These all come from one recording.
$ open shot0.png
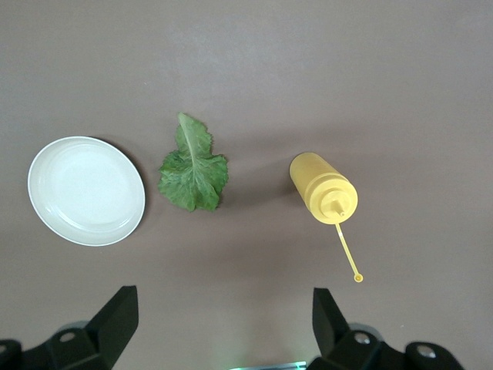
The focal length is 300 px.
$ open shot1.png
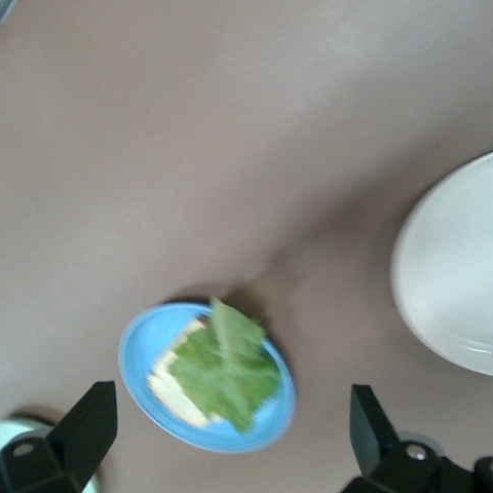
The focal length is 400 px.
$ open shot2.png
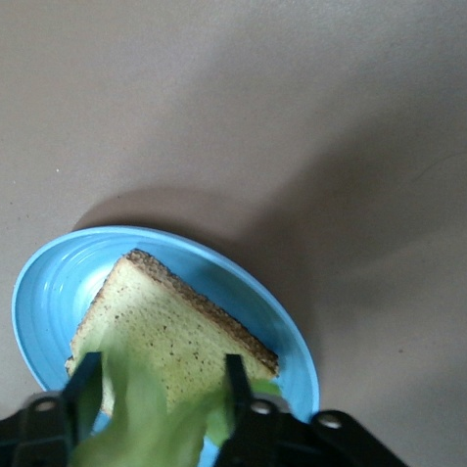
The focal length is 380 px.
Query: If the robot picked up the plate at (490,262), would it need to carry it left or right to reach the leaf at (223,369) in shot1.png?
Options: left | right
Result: left
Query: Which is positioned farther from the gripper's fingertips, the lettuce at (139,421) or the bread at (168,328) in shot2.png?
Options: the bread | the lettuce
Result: the bread
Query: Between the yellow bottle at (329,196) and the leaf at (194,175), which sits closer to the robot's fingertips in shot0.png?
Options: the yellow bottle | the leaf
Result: the yellow bottle
